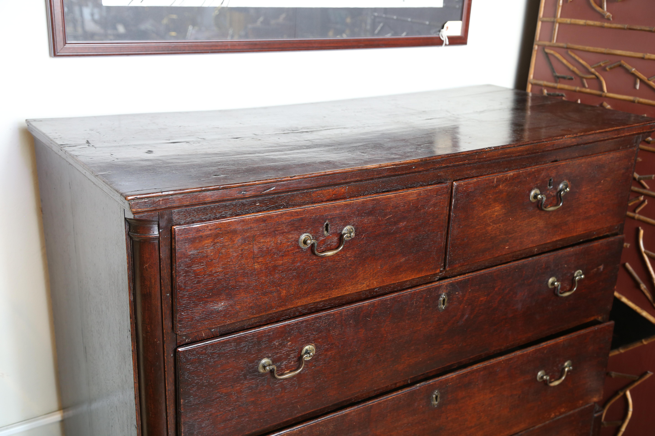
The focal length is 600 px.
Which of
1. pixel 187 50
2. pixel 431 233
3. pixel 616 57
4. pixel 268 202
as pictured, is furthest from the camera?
pixel 616 57

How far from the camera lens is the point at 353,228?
111cm

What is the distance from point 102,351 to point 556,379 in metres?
1.12

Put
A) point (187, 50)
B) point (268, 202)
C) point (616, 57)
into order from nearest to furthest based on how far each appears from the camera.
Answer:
point (268, 202) < point (187, 50) < point (616, 57)

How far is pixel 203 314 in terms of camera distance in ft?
3.28

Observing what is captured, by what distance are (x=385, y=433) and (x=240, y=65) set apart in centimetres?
97

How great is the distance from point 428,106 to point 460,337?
0.65 m

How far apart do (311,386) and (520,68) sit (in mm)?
1477

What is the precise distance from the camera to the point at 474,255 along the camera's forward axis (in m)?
1.31

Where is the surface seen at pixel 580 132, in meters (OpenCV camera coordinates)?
(0.58, -0.20, 1.37)

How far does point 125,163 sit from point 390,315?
589 mm

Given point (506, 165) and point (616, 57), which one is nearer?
point (506, 165)

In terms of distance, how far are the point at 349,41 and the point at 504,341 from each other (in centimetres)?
91

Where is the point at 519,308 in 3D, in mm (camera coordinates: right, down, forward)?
(460, 217, 1438)

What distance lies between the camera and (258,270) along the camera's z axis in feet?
3.38

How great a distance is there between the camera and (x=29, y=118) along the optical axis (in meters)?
1.34

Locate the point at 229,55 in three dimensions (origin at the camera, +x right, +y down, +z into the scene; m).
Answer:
(-0.25, -0.42, 1.55)

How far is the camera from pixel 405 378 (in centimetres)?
130

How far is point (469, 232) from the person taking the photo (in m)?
1.28

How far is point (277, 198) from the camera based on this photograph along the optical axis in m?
1.01

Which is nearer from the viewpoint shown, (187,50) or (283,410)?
(283,410)

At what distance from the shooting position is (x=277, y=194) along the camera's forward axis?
1.01m
